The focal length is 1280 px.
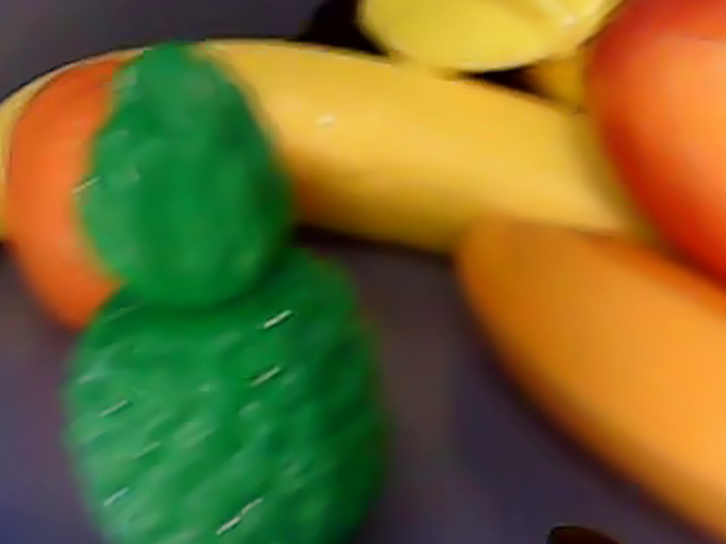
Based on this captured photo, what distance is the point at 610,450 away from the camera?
17.9cm

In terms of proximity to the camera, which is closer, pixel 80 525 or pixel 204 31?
pixel 80 525

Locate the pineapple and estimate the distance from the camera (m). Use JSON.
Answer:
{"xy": [227, 426], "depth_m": 0.145}

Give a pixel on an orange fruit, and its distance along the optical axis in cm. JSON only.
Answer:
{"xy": [721, 426], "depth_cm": 16.4}

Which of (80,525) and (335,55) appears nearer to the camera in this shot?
(80,525)

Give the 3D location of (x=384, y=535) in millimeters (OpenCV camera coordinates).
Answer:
(3, 38, 182)

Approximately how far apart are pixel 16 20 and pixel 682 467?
0.19 meters

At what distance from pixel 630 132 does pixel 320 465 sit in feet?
0.24

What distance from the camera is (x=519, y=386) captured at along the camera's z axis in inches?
8.37

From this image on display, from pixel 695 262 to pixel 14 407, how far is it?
0.12 metres

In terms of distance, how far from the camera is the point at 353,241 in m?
0.26

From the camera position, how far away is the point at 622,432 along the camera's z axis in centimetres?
17.4

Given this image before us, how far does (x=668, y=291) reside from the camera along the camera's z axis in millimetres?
180

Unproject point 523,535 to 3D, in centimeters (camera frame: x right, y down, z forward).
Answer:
(2.3, 3.8, 18.0)

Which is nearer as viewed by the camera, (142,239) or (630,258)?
(142,239)

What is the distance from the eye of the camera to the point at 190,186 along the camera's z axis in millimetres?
138

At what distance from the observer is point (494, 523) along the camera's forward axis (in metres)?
0.18

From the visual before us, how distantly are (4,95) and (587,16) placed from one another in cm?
13.1

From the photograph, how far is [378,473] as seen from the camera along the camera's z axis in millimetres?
161
